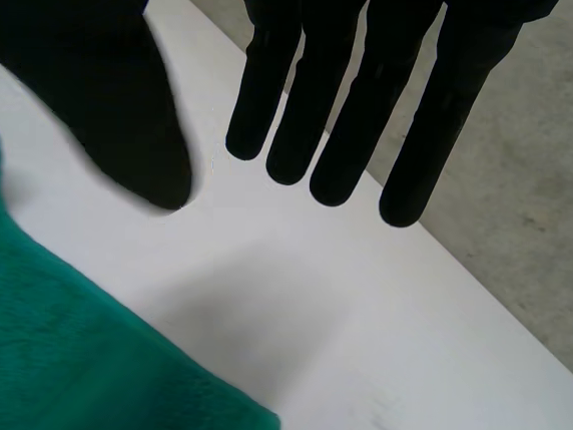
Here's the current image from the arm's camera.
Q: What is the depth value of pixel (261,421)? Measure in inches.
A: 8.3 inches.
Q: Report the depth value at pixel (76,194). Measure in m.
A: 0.254 metres.
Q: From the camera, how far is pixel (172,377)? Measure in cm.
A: 19.6 centimetres.
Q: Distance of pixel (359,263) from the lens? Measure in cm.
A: 40.3 centimetres.
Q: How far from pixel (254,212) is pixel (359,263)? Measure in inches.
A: 4.8 inches.
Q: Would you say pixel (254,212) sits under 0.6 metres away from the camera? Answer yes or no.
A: Yes.
